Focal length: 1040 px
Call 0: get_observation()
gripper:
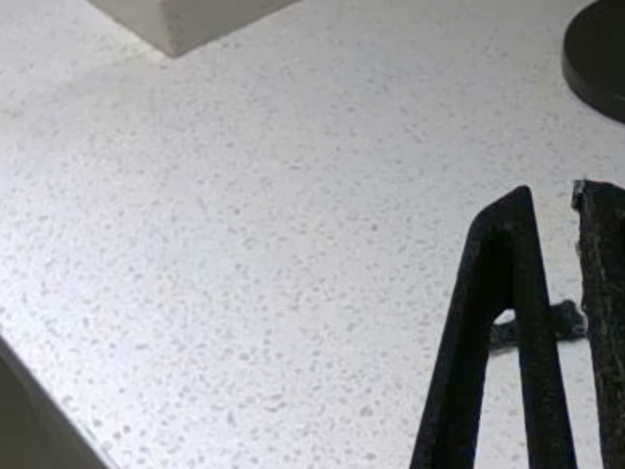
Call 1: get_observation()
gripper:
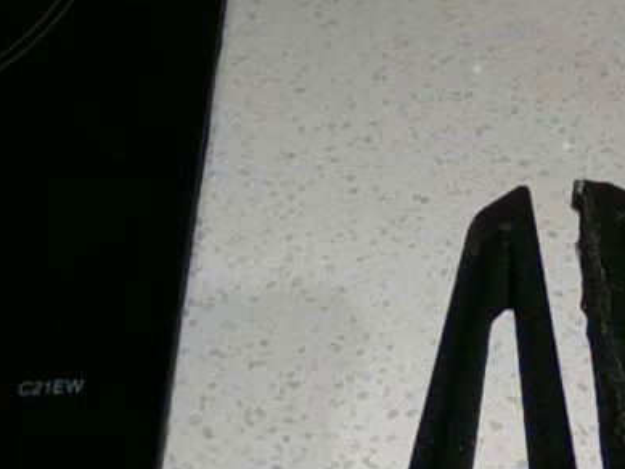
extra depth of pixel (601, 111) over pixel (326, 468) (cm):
6
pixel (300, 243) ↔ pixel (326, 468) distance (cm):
8
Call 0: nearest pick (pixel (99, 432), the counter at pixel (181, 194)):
pixel (99, 432)
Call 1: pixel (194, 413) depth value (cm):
33
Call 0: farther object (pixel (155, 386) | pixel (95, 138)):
pixel (95, 138)
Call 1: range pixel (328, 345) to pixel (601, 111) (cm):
13
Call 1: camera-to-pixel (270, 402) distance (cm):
32
